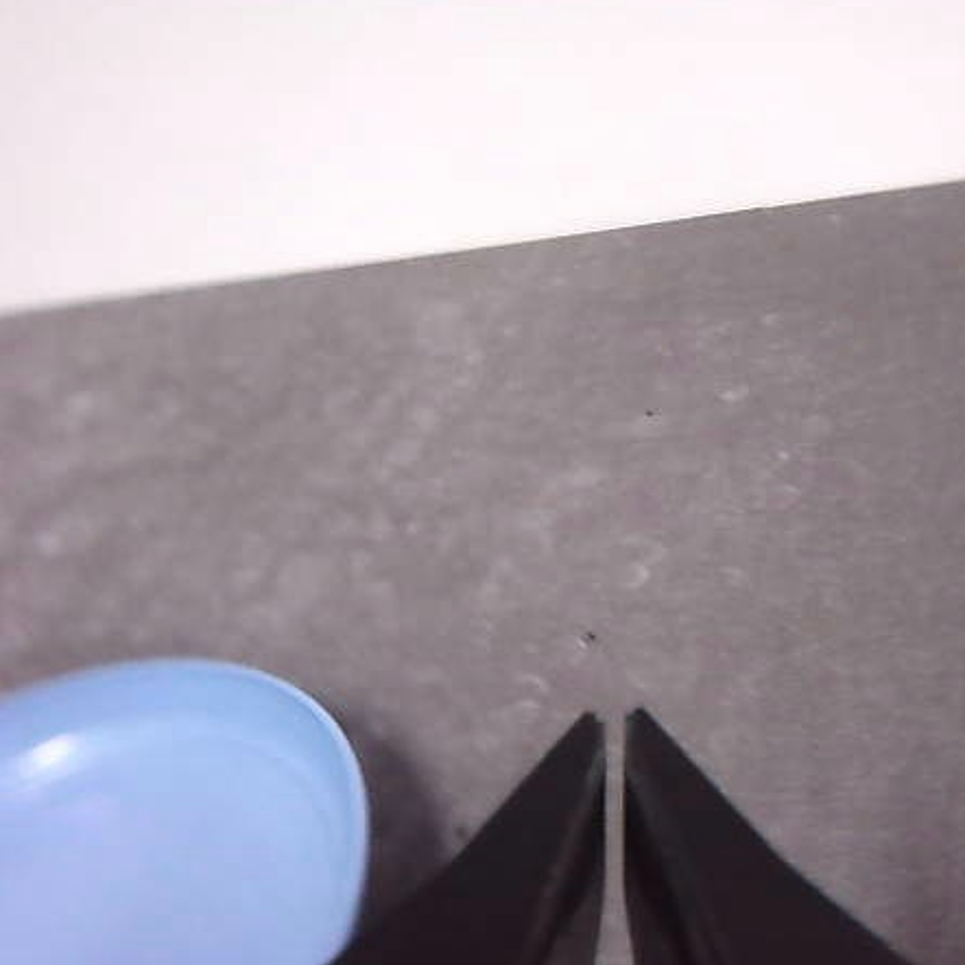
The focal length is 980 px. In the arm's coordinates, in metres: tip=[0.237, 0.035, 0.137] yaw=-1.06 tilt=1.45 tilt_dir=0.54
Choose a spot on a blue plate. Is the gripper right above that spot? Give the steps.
Blue plate: at (114, 841)
Going straight down, the gripper lands: below the image
Offset right in the image ≈ -0.174 m
Offset up in the image ≈ 0.117 m
Image right, in the arm's axes = (cos(yaw), sin(yaw)) = (cos(-1.06), sin(-1.06)) = (0.489, -0.872)
Image up, in the arm's axes = (-sin(yaw), cos(yaw)) = (0.872, 0.489)
Move = offset right × image right + offset up × image up = -0.174 × (0.489, -0.872) + 0.117 × (0.872, 0.489) = (0.017, 0.209) m
Target = tip + move = (0.237, 0.035) + (0.017, 0.209) = (0.254, 0.244) m
Distance to move = √(0.017² + 0.209²) = 0.210 m
Lined up (within 0.02 m)? 0.210 ≥ 0.02, so no
